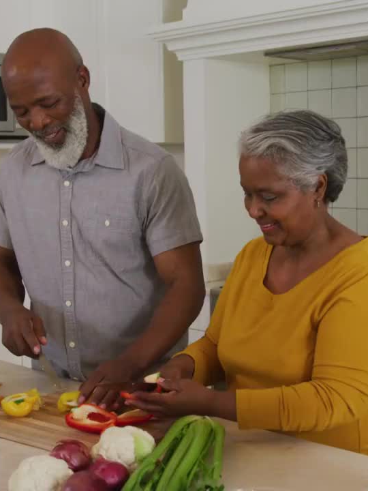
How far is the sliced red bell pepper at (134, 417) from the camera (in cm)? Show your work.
Edge pixels: (116, 418), (153, 417)
Physical span ~ 7.2 cm
Apparent span = sqrt((153 - 116)**2 + (418 - 417)**2) = 37 px
Focal length ~ 890 px
Depth = focal length * physical span / apparent span = 890 * 7.2 / 37 = 173.2 cm
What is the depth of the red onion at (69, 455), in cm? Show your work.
Edge pixels: (57, 443), (89, 465)
Physical span ~ 6.3 cm
Apparent span = sqrt((89 - 57)**2 + (465 - 443)**2) = 39 px
Depth = focal length * physical span / apparent span = 890 * 6.3 / 39 = 143.8 cm
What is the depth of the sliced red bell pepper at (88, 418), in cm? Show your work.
Edge pixels: (66, 413), (115, 424)
Physical span ~ 9.7 cm
Apparent span = sqrt((115 - 66)**2 + (424 - 413)**2) = 50 px
Depth = focal length * physical span / apparent span = 890 * 9.7 / 50 = 172.7 cm
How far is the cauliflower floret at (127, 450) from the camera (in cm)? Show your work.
Edge pixels: (100, 435), (150, 453)
Physical span ~ 8.7 cm
Apparent span = sqrt((150 - 100)**2 + (453 - 435)**2) = 53 px
Depth = focal length * physical span / apparent span = 890 * 8.7 / 53 = 146.1 cm
